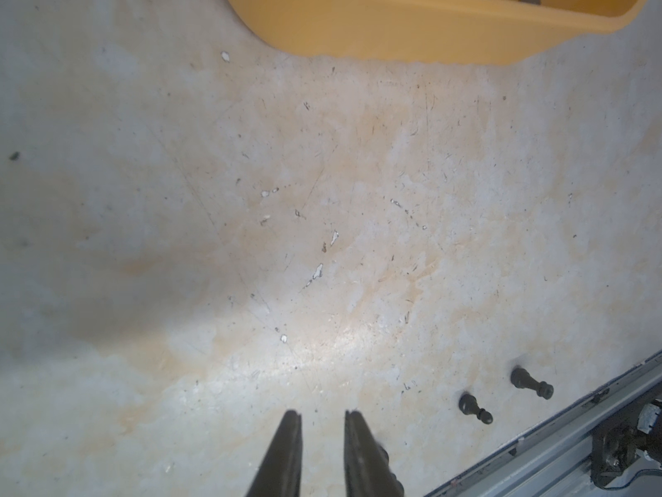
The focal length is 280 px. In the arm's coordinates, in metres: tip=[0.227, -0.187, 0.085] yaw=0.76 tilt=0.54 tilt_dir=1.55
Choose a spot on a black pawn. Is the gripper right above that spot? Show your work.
Black pawn: at (469, 407)
Going straight down, the gripper lands at: (263, 339)
Gap right in the image ~ 0.165 m
Gap up in the image ~ -0.074 m
Image right, in the arm's axes = (cos(yaw), sin(yaw)) = (cos(0.76), sin(0.76)) = (0.725, 0.689)
Image up, in the arm's axes = (-sin(yaw), cos(yaw)) = (-0.689, 0.725)
Move = gap right * image right + gap up * image up = 0.165 * (0.725, 0.689) + (-0.074) * (-0.689, 0.725) = (0.171, 0.060) m
Target = tip + move = (0.227, -0.187) + (0.171, 0.060) = (0.398, -0.127) m
Distance to move = sqrt(0.171**2 + 0.060**2) = 0.181 m
Lined up (within 0.02 m)? 0.181 >= 0.02, so no
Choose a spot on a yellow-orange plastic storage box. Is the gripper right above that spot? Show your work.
Yellow-orange plastic storage box: at (444, 30)
Going straight down, the gripper lands at: (263, 339)
Gap right in the image ~ 0.072 m
Gap up in the image ~ 0.143 m
Image right, in the arm's axes = (cos(yaw), sin(yaw)) = (cos(0.76), sin(0.76)) = (0.725, 0.689)
Image up, in the arm's axes = (-sin(yaw), cos(yaw)) = (-0.689, 0.725)
Move = gap right * image right + gap up * image up = 0.072 * (0.725, 0.689) + 0.143 * (-0.689, 0.725) = (-0.046, 0.153) m
Target = tip + move = (0.227, -0.187) + (-0.046, 0.153) = (0.181, -0.034) m
Distance to move = sqrt((-0.046)**2 + 0.153**2) = 0.160 m
Lined up (within 0.02 m)? 0.160 >= 0.02, so no
